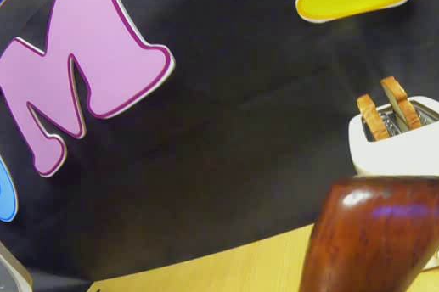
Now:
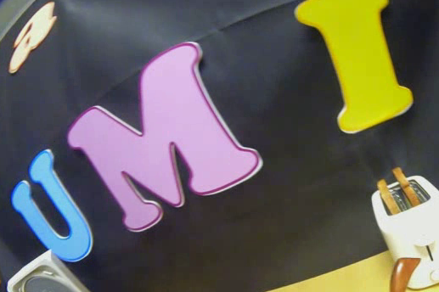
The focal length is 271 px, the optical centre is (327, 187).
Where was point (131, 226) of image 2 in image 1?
[41, 170]
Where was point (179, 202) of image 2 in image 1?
[80, 131]
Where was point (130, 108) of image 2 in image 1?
[44, 29]
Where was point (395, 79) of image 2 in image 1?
out of view
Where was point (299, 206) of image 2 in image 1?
[238, 136]
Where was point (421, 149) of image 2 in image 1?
[425, 62]
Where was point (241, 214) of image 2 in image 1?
[160, 149]
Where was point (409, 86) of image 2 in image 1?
out of view
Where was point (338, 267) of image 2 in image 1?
[302, 228]
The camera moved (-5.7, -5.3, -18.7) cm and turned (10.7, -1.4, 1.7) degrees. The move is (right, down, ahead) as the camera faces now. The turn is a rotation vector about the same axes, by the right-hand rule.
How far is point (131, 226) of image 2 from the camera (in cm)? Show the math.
In image 1: (41, 170)
Lens distortion: too large to triangulate
Depth by eye ≈ 48.6 cm
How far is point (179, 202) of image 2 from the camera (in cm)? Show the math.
In image 1: (80, 131)
Lens distortion: too large to triangulate
Depth by eye ≈ 48.2 cm
